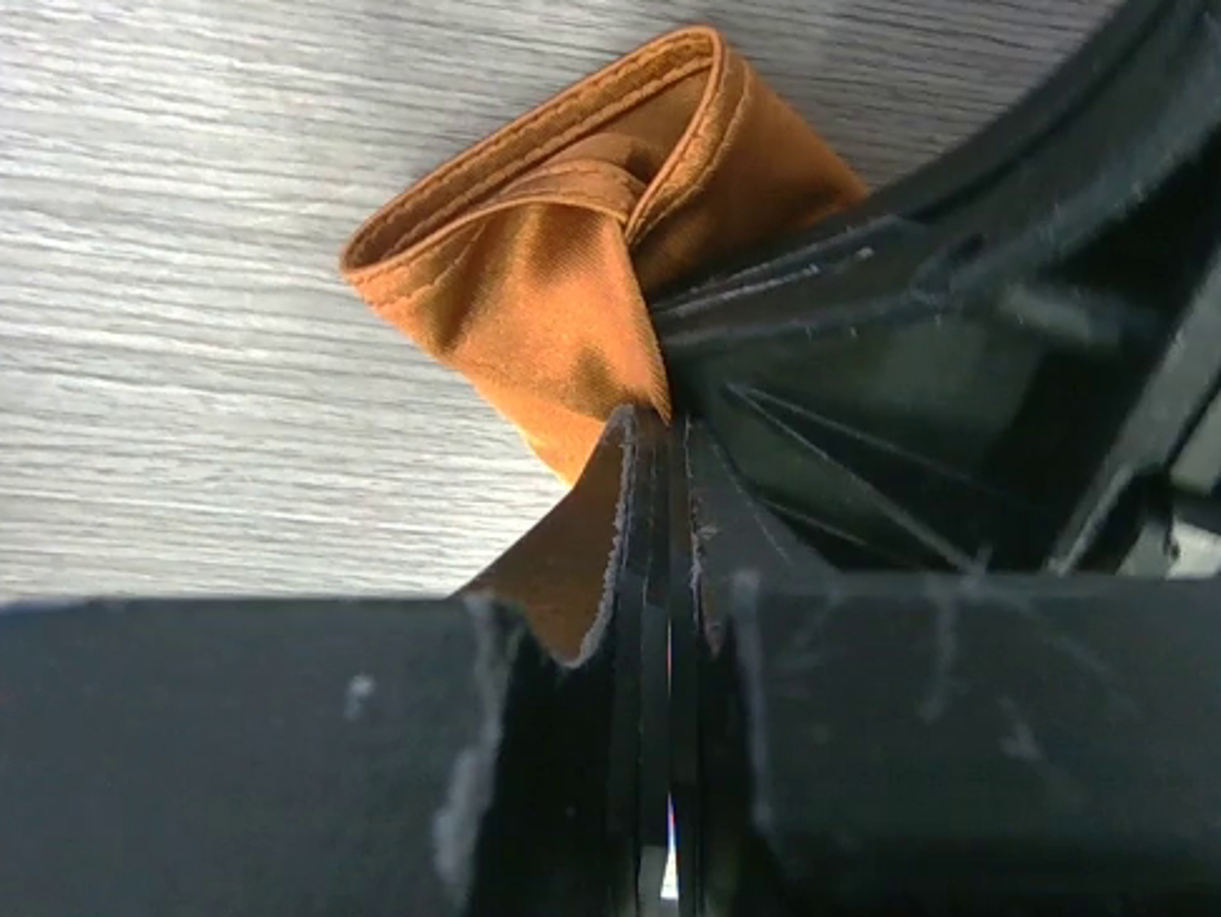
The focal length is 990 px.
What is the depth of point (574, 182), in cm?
14.5
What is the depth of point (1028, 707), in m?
0.032
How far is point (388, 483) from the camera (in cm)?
18.6
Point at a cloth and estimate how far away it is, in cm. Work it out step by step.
Position in the image: (521, 257)
Edge pixels: (463, 373), (758, 78)
Apparent size = √((758 - 463)² + (373 - 78)²) = 417 px
Real size ≈ 6.3 cm
Distance from the camera = focal length × real size / apparent size = 990 × 6.3 / 417 = 15.0 cm
